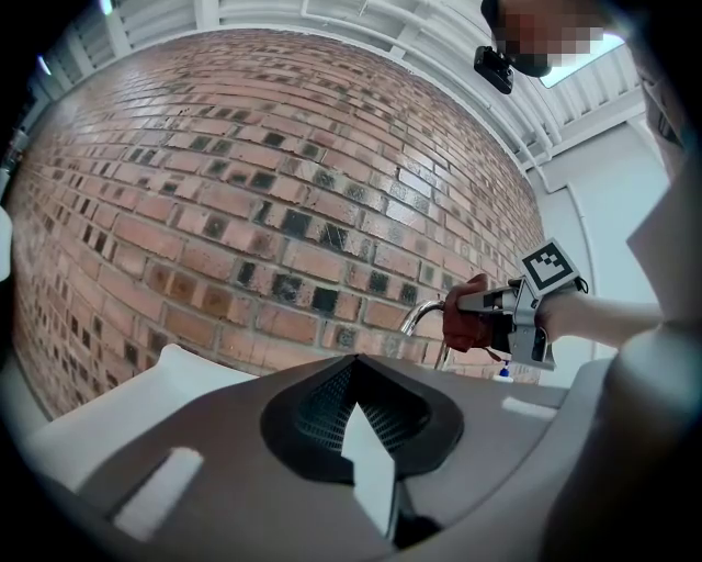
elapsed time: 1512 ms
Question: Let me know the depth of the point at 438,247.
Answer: about 405 mm

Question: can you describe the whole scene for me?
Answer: a fisheye camera looks out over a gripper toward a reddish brick wall with dark patches, under a white ceiling with beams and pipes. on the right, someone with a blurred-out face has an arm stretched out, with a metal device and a black and white square marker near the hand. the corners of the picture are dark.

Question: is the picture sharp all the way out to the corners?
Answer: no, the corners are dark and blurry

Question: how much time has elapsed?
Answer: 1512 ms

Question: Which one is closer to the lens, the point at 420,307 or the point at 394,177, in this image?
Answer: the point at 420,307

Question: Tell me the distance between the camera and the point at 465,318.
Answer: about 245 mm

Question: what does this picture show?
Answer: a wide fisheye view from a gripper camera, with a brick wall behind and a person's arm with a device on it at the right.

